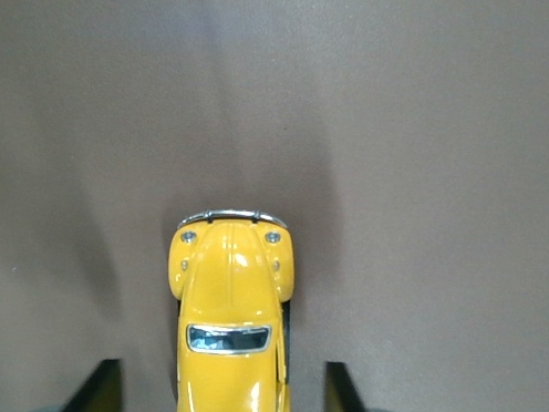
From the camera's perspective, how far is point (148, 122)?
0.525 ft

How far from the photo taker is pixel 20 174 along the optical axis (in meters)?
0.161

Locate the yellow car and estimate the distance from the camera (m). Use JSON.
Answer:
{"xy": [228, 342], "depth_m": 0.143}

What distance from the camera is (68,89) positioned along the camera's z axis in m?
0.156

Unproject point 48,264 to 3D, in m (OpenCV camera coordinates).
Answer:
(-0.091, 0.023, 0.167)

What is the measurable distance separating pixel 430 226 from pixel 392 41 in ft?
0.234

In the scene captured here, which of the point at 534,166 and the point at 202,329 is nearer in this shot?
the point at 202,329

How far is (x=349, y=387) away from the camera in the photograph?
13.1 cm

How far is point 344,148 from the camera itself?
6.49 inches

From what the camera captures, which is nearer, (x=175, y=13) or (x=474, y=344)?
(x=175, y=13)

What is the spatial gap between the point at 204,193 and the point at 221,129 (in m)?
0.025

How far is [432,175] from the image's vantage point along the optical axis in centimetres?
16.8

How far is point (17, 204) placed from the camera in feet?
0.533

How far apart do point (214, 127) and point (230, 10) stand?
42mm

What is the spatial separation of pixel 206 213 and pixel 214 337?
48 millimetres

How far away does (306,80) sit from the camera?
16.0cm

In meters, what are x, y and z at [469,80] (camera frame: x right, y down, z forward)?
(0.072, -0.046, 0.162)
